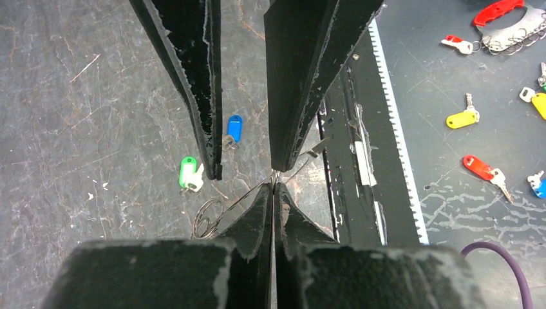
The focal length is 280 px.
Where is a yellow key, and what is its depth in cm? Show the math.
Pixel: (465, 118)
Edge pixels: (447, 123), (476, 114)
Size in the image = √((476 - 447)² + (123 - 114)²) = 30 px
Actual size ≈ 4.8 cm
Distance = focal length × actual size / size in the image = 280 × 4.8 / 30 = 44.8 cm
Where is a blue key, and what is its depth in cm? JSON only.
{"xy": [235, 120], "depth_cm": 44.3}
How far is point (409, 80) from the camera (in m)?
0.471
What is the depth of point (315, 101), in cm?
9.4
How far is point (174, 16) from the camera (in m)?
0.062
